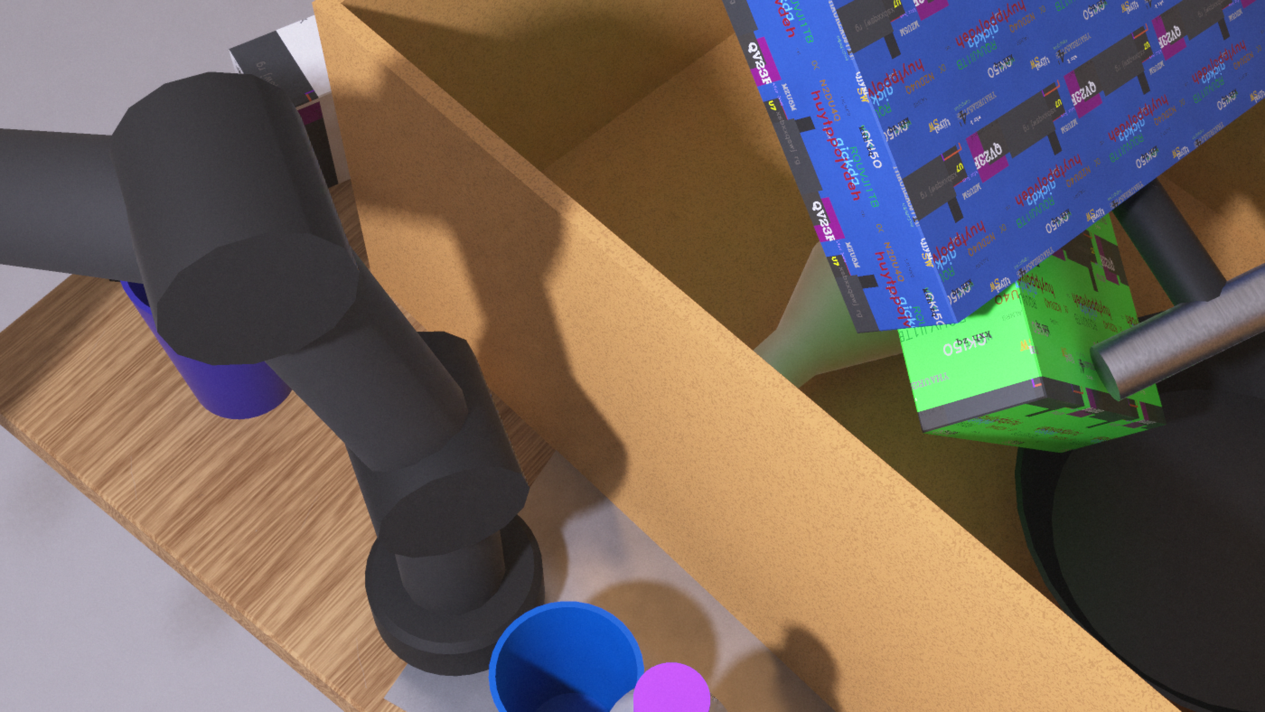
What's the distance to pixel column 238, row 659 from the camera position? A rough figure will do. It's about 1762 millimetres away.
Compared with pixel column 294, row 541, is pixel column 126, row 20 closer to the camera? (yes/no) No
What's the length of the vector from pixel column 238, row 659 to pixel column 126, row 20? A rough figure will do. I get 963 millimetres.
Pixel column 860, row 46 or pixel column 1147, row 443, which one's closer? Closer: pixel column 860, row 46
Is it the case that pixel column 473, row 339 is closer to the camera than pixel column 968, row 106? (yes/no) No
